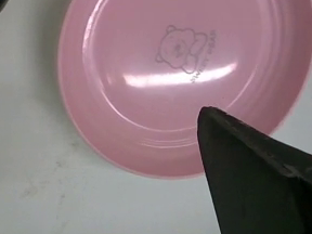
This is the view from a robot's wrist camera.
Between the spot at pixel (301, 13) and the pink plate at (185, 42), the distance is 3.5 inches.
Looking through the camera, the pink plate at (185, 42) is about 13.2 inches away.
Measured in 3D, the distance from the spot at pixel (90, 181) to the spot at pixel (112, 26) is 5.2 inches.
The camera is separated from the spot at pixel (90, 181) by 14.1 inches.
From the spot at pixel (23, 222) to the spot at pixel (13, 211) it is 0.5 inches.
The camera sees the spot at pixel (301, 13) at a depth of 13.2 inches.
